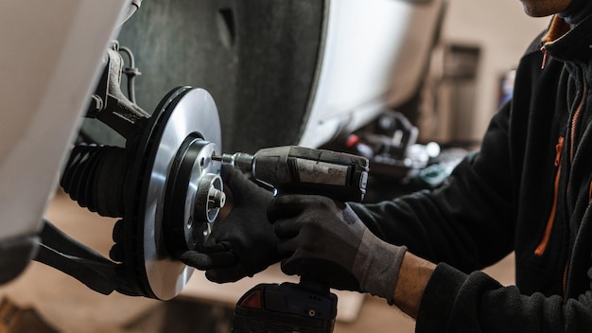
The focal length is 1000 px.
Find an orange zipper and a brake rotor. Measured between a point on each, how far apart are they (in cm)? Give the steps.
Orange zipper: pixel (555, 195), depth ≈ 139.5 cm
Brake rotor: pixel (172, 191), depth ≈ 121.5 cm
Difference in the image plane ≈ 51.2 cm
Depth difference = 139.5 - 121.5 = 18.0 cm
Total distance = √(difference in the image plane² + depth difference²) = √(51.2² + 18.0²) = 54.3 cm
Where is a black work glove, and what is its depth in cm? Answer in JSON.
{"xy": [333, 245], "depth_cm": 119.8}
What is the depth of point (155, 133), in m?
1.18
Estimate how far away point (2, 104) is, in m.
0.93
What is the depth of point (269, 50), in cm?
159.1
